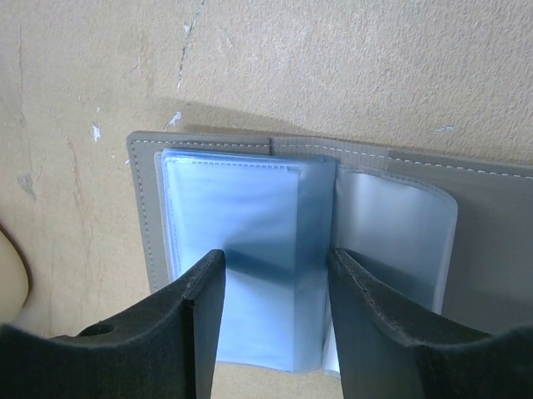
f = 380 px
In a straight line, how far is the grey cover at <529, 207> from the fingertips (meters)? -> About 0.086 meters from the grey cover at <529, 207>.
